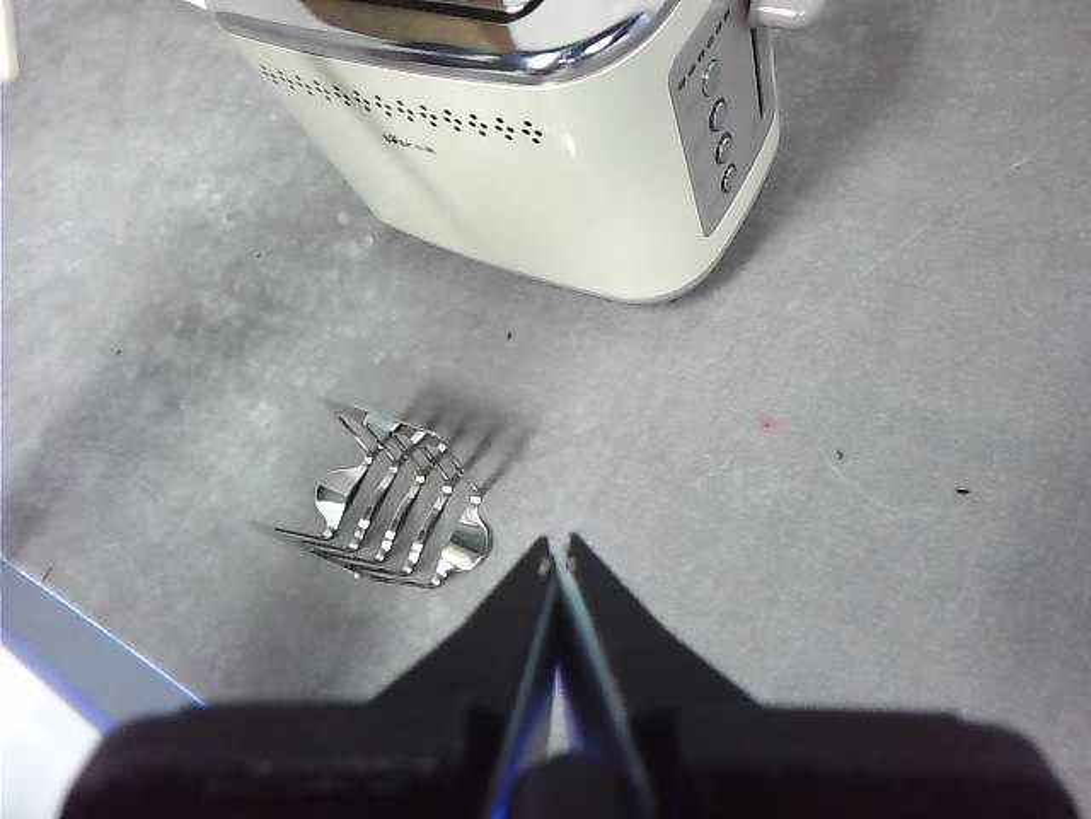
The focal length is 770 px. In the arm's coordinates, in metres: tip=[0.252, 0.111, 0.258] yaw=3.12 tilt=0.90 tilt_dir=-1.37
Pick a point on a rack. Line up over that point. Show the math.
Rack: at (399, 505)
Spot straight below the gripper: (705, 743)
Gap right in the image ≈ -0.158 m
Gap up in the image ≈ 0.122 m
Image right, in the arm's axes = (cos(yaw), sin(yaw)) = (cos(3.12), sin(3.12)) = (-1.000, 0.022)
Image up, in the arm's axes = (-sin(yaw), cos(yaw)) = (-0.022, -1.000)
Move = gap right × image right + gap up × image up = -0.158 × (-1.000, 0.022) + 0.122 × (-0.022, -1.000) = (0.155, -0.125) m
Target = tip + move = (0.252, 0.111) + (0.155, -0.125) = (0.407, -0.014) m
Length of the move = √(0.155² + (-0.125)²) = 0.199 m
Lined up before moving (within 0.02 m)? 0.199 ≥ 0.02, so no
